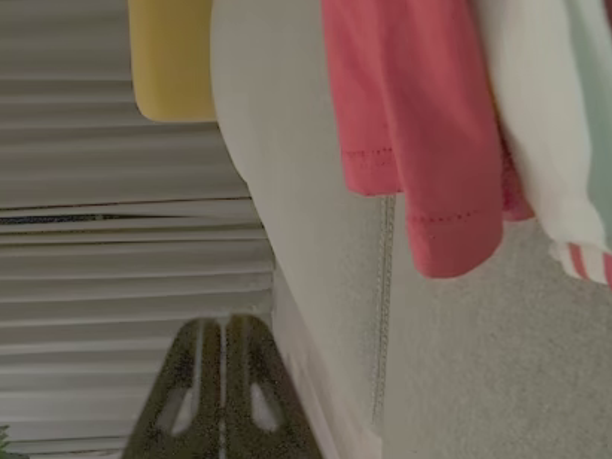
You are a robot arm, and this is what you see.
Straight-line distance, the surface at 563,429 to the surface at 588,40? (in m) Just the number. 0.120
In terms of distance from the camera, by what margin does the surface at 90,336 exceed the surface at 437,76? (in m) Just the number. 3.818
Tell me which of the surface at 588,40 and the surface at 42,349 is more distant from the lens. surface at 42,349
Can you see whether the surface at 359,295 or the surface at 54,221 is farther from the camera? surface at 54,221
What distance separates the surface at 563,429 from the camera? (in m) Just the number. 0.220
